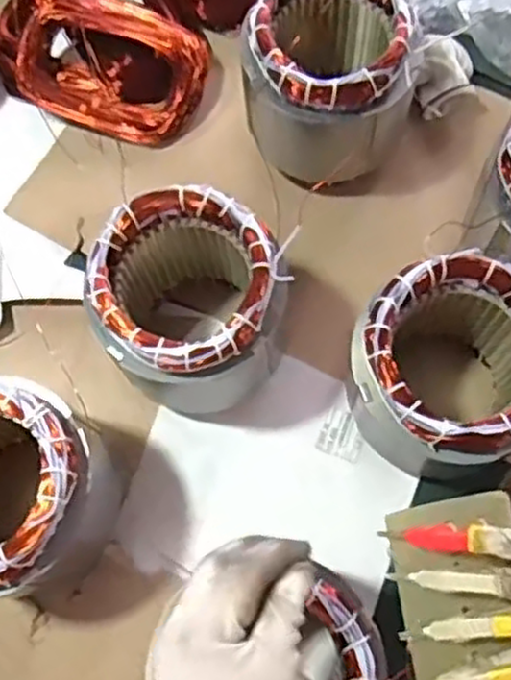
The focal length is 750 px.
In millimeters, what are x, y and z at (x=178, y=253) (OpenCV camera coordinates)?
(-70, -79, 675)

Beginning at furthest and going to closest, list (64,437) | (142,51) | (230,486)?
(142,51) > (230,486) > (64,437)

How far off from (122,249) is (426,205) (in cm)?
33.1

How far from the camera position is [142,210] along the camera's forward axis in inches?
22.86

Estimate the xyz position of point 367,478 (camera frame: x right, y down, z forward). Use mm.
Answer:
(100, 123, 664)

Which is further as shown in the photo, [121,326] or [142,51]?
[142,51]

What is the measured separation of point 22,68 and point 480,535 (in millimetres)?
630

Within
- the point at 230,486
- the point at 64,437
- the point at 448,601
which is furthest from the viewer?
the point at 230,486

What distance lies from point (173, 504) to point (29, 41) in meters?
0.471

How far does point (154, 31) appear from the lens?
0.740 m

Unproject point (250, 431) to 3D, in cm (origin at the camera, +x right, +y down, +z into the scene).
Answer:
(-0.5, 8.4, 68.5)

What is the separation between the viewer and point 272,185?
0.741 metres

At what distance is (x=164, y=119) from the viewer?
0.747 meters

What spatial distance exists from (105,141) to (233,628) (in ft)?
1.819

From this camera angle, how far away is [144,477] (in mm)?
678

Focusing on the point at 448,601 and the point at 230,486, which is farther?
the point at 230,486

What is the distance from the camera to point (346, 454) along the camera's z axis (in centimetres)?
66.9

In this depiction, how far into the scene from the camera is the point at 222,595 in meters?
0.396

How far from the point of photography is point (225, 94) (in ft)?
2.613

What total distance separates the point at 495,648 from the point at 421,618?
43 mm

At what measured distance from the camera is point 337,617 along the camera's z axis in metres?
0.479

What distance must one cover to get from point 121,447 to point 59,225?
0.233m

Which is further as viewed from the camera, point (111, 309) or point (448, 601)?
point (111, 309)
